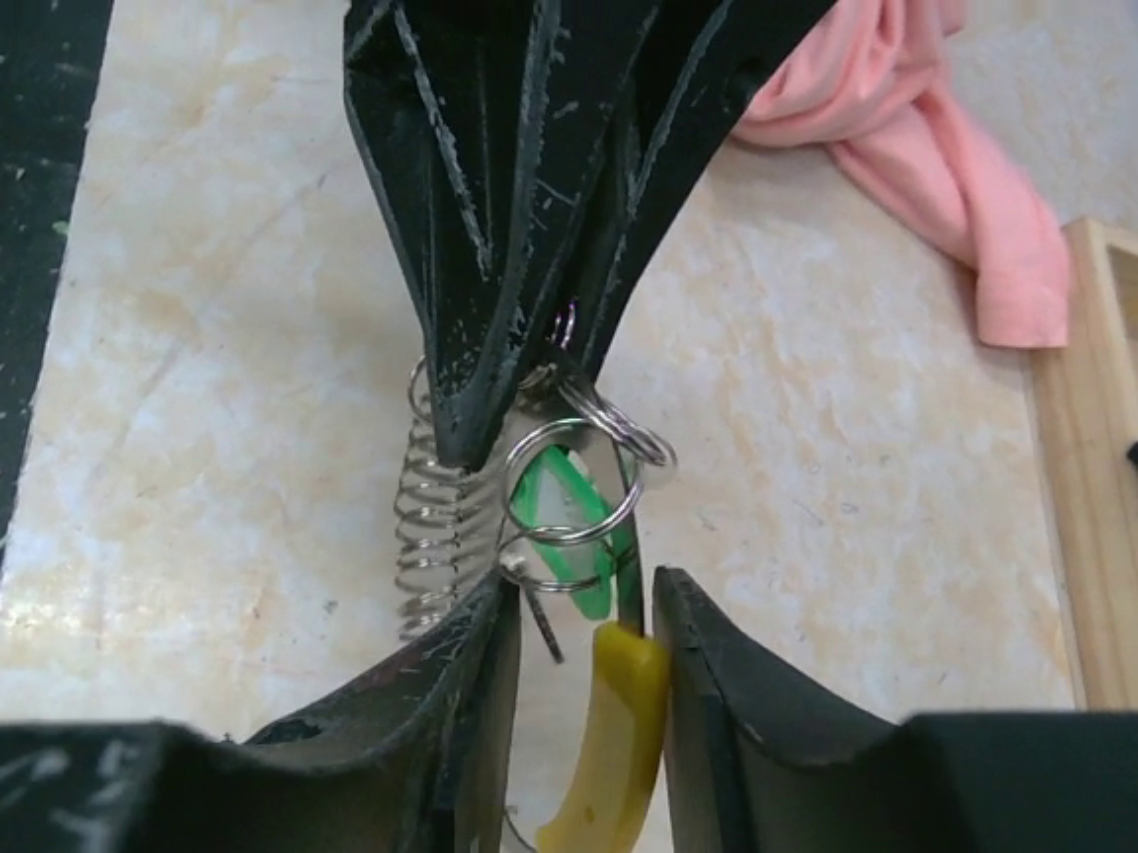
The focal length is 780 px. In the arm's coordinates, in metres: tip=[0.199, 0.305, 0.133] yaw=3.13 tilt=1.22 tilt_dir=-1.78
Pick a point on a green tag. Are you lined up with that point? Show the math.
Green tag: pixel (554, 494)
Spot straight below the gripper: (416, 639)
Offset right in the picture ≈ -0.016 m (measured in the arm's xy plane; from this camera angle, the point appears right of the landing spot)
Offset up in the picture ≈ 0.012 m
Picture right, in the arm's axes = (cos(yaw), sin(yaw)) = (cos(3.13), sin(3.13)) = (-1.000, 0.012)
Picture up, in the arm's axes = (-sin(yaw), cos(yaw)) = (-0.012, -1.000)
Move = offset right * picture right + offset up * picture up = -0.016 * (-1.000, 0.012) + 0.012 * (-0.012, -1.000) = (0.016, -0.012) m
Target = tip + move = (0.199, 0.305) + (0.016, -0.012) = (0.215, 0.293) m
Length of the move = sqrt(0.016^2 + (-0.012)^2) = 0.02000 m
Lined up (within 0.02 m)? 0.02000 >= 0.02, so no
